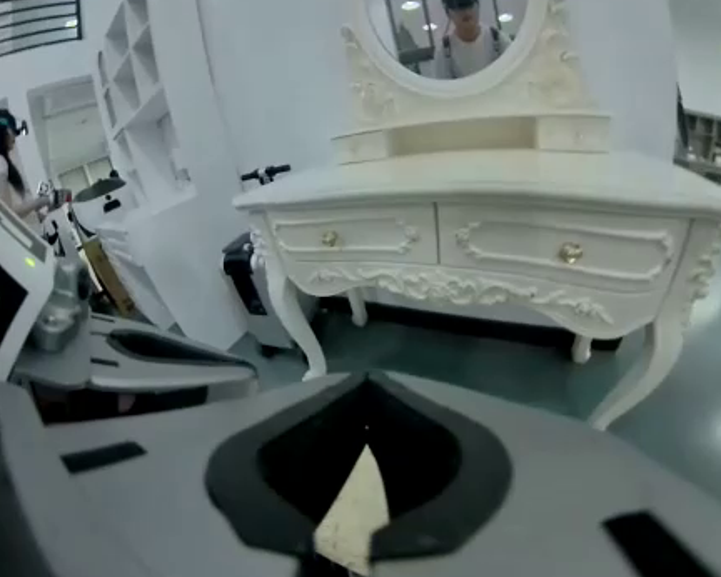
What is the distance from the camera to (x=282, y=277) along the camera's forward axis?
0.661 metres

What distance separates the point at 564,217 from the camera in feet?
0.869

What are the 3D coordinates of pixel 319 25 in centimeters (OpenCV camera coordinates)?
(-13.8, -79.2, 52.0)

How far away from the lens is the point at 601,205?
0.742 feet

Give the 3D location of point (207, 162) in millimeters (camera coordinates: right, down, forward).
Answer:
(-684, -532, 930)

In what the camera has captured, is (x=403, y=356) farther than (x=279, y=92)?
Yes

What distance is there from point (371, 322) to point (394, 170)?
87.0 cm

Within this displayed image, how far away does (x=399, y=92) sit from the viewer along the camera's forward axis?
1.836ft

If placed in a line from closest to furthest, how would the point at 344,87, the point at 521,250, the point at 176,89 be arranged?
the point at 521,250 → the point at 344,87 → the point at 176,89

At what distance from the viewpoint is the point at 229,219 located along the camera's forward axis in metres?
1.089

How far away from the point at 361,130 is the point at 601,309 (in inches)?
25.56

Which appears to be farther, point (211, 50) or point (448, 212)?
point (211, 50)

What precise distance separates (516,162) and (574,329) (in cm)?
31.0

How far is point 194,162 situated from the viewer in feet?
2.904

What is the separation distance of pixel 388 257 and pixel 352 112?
1.691ft

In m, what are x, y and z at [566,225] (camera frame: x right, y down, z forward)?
(0.275, -0.075, 0.270)

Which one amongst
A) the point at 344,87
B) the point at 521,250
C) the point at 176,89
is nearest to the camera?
the point at 521,250

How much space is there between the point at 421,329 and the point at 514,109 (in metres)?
0.917

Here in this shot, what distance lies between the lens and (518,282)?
366mm

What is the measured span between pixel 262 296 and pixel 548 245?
0.833m

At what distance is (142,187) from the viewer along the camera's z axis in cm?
121.3

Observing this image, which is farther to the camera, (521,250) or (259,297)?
(259,297)

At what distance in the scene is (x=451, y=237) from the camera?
0.384 meters
